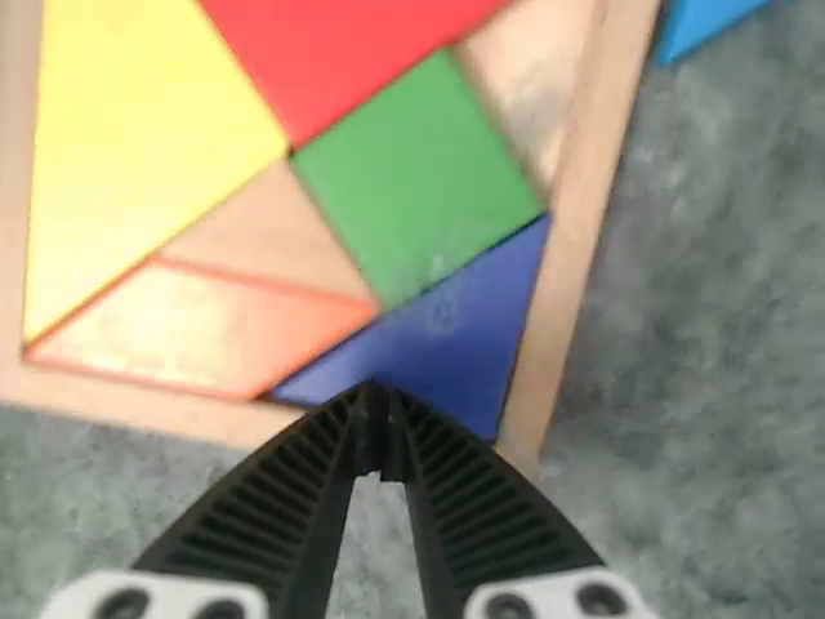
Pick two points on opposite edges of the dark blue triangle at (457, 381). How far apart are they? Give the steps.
Physical size ≈ 3.4 cm
Edge pixels: (407, 302), (494, 439)
Size in the image = √((494 - 407)² + (439 - 302)²) = 162 px
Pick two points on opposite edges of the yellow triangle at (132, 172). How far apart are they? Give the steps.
Physical size ≈ 4.3 cm
Edge pixels: (33, 167), (248, 180)
Size in the image = √((248 - 33)² + (180 - 167)²) = 215 px
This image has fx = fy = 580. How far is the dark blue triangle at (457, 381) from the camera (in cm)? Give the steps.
Distance from the camera = focal length · physical size / size in the image = 580 · 3.4 / 162 = 12.2 cm
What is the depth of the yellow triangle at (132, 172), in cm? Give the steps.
Distance from the camera = focal length · physical size / size in the image = 580 · 4.3 / 215 = 11.6 cm
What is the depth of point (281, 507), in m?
0.090
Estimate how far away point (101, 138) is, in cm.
11.4
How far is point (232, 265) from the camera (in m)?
0.121
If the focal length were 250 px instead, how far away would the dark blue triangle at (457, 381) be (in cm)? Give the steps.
Distance from the camera = focal length · physical size / size in the image = 250 · 3.4 / 162 = 5.2 cm
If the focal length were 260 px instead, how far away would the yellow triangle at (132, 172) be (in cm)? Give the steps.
Distance from the camera = focal length · physical size / size in the image = 260 · 4.3 / 215 = 5.2 cm
